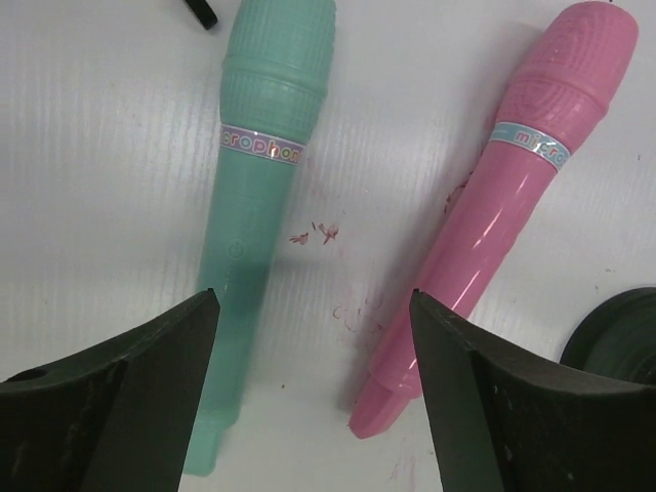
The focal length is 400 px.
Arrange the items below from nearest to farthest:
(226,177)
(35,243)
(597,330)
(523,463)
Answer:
(523,463) < (226,177) < (35,243) < (597,330)

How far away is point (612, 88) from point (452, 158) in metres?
0.074

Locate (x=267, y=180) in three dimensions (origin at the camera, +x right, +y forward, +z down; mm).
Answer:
(-27, 169, -29)

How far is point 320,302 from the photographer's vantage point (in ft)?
0.713

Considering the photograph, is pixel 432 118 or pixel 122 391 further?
pixel 432 118

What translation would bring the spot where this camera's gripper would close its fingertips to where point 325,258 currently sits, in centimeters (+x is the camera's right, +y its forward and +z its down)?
(0.4, 6.4, -1.5)

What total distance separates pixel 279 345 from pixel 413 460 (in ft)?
0.371

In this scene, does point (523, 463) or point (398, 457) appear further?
point (398, 457)

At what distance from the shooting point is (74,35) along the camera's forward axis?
0.584ft

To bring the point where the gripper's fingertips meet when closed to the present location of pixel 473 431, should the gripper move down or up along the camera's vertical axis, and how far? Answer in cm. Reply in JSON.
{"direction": "down", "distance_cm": 2.0}

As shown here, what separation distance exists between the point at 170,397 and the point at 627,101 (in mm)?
269

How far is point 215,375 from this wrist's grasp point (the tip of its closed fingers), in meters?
0.071

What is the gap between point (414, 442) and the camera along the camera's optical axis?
9.52 inches

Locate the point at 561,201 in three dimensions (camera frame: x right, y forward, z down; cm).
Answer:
(13.2, 22.7, -2.8)

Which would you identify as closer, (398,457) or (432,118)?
(432,118)

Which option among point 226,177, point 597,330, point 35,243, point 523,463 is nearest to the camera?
point 523,463

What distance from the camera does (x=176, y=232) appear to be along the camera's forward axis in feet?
0.656

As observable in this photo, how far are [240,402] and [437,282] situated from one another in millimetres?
115

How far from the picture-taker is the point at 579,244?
234 millimetres

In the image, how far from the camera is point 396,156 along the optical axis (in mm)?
209

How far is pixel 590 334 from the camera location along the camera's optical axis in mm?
237

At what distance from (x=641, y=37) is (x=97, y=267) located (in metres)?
0.311

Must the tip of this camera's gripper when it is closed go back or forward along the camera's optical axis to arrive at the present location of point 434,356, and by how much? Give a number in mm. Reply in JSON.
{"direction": "back", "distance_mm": 31}

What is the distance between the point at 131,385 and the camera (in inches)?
3.30

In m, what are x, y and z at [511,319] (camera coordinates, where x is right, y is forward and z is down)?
(0.107, 0.236, 0.040)

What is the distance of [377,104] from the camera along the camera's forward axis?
203 millimetres

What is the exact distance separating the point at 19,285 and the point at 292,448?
0.166 m
